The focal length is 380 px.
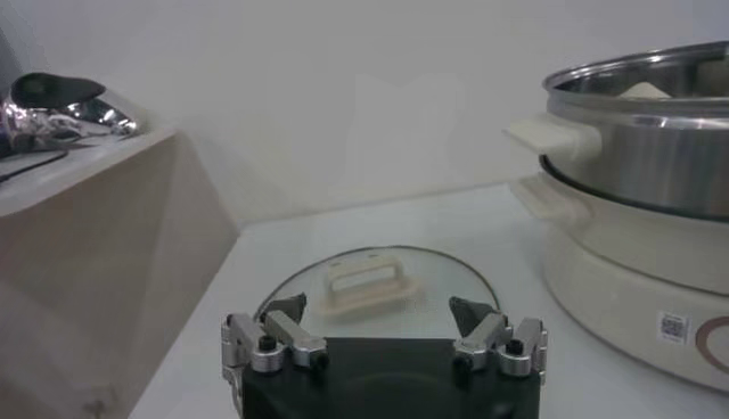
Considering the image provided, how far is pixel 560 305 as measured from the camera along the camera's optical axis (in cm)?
38.9

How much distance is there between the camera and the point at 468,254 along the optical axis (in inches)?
19.73

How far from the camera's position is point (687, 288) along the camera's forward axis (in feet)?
0.850

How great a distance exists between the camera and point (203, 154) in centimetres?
65.6

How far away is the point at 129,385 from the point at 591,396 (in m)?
1.010

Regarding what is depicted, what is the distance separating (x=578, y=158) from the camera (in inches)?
11.16

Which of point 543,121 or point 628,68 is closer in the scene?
point 543,121

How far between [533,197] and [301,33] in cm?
43.2

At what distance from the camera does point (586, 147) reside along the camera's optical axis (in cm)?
27.2

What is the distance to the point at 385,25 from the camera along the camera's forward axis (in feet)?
1.863

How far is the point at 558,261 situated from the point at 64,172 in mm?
540

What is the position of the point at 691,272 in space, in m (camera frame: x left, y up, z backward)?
(-0.221, -0.042, -0.252)

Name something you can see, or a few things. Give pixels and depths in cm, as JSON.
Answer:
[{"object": "steamer", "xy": [649, 171], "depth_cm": 24.5}, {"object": "cover", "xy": [376, 285], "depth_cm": 41.1}]

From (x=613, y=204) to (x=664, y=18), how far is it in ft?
1.606

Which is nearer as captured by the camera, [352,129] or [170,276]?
[352,129]

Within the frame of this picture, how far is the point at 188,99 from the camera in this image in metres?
0.615

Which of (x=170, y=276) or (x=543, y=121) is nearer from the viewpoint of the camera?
(x=543, y=121)

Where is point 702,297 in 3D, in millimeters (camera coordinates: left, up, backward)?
(-230, -59, -254)
